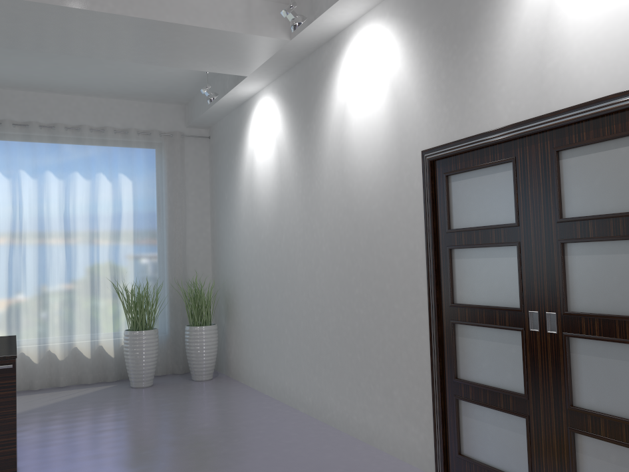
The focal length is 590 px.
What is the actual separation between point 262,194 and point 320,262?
4.82 ft

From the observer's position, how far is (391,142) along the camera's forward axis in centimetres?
410

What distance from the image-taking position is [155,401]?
6.02m

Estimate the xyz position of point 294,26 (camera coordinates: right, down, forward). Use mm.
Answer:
(-142, -1460, 4105)

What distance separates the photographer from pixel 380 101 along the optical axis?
4.22m

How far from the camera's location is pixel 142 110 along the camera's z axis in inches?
297

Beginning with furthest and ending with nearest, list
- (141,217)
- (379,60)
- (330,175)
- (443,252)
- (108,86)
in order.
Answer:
1. (141,217)
2. (108,86)
3. (330,175)
4. (379,60)
5. (443,252)

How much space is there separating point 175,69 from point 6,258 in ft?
9.45

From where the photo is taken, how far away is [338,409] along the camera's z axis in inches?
190

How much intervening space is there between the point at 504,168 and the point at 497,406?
131cm

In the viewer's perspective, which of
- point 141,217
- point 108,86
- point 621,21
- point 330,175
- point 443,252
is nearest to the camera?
point 621,21

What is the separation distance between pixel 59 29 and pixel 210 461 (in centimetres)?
339

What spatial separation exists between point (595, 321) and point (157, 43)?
385cm

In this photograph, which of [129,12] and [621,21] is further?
[129,12]

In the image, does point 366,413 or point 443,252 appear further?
point 366,413

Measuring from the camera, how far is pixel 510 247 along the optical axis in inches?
126

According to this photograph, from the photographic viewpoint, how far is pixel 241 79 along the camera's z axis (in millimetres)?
5905

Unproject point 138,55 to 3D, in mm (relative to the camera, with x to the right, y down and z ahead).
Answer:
(-1520, -1560, 5059)

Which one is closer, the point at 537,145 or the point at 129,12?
the point at 537,145

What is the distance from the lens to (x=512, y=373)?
3192 mm

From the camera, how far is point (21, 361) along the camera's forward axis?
22.0ft

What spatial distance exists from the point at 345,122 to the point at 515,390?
243cm

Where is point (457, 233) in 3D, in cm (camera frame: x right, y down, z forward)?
(85, -2, 354)
